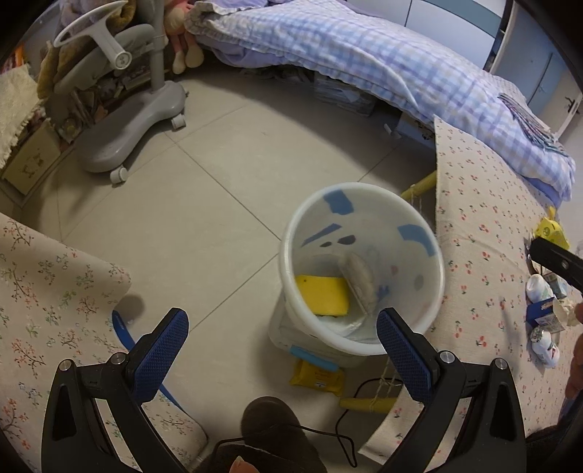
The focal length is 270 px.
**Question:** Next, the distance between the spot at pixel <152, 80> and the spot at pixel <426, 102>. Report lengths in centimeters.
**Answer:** 104.3

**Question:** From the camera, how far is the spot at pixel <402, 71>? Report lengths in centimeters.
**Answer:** 39.0

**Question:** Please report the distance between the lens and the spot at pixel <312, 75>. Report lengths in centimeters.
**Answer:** 84.3

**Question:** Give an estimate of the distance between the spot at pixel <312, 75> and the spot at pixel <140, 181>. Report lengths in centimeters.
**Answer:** 89.1

